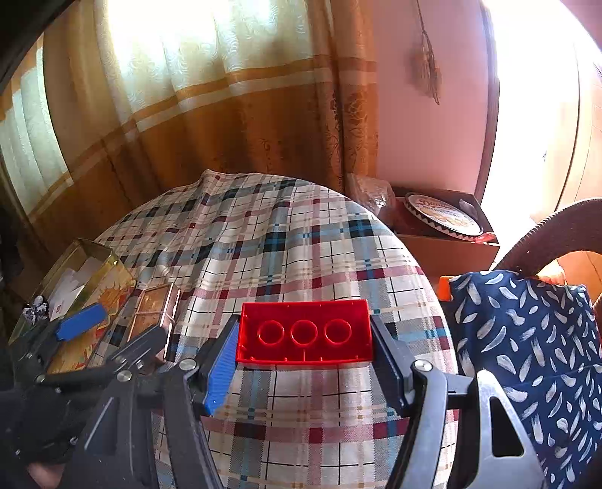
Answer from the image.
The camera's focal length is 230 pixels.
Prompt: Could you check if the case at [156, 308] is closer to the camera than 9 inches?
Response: yes

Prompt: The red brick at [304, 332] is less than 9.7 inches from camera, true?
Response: yes

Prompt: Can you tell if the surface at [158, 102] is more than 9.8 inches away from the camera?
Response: yes

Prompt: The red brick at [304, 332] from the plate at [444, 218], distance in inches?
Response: 23 inches

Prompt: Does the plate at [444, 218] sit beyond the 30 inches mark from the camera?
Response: no

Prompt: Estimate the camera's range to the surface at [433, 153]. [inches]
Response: 24 inches

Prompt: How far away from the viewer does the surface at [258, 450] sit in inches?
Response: 4 inches

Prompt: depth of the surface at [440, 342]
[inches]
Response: 5 inches

